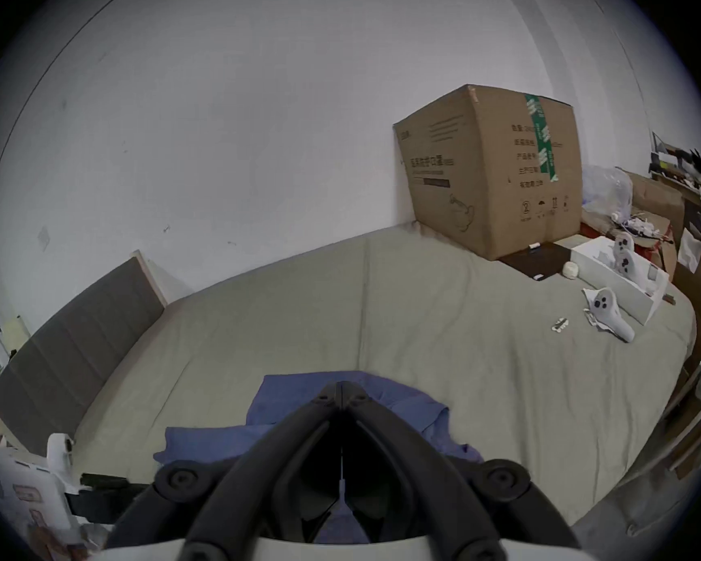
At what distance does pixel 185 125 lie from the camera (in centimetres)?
75.6

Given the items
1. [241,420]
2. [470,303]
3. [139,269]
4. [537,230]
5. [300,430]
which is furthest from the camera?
[139,269]

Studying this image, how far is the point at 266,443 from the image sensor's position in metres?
0.059

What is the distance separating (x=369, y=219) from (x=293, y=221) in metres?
0.372

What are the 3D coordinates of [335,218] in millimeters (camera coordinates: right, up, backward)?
(-71, 305, -1099)

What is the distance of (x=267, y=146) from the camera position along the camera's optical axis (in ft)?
2.950

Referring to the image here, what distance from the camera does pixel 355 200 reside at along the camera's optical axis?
1077 mm

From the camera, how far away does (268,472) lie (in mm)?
46

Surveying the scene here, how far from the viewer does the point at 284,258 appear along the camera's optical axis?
113.5 centimetres

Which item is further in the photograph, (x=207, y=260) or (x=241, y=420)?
(x=207, y=260)

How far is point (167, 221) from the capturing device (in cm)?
93.7

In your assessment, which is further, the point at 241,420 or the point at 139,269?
the point at 139,269

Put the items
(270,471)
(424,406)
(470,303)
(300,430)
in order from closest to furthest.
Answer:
(270,471)
(300,430)
(424,406)
(470,303)

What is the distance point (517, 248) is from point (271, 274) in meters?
0.944

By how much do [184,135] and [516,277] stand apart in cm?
143.7

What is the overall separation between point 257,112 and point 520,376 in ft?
4.154

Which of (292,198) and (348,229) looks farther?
(348,229)

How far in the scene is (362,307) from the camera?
0.562m

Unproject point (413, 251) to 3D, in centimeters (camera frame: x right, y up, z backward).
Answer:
(21.9, 10.0, -78.2)

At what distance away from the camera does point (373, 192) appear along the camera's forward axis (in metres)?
1.074

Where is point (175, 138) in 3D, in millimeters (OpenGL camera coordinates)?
(-845, 714, -771)

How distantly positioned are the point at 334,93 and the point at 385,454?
120.5 centimetres

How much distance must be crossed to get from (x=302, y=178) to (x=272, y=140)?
0.770 feet
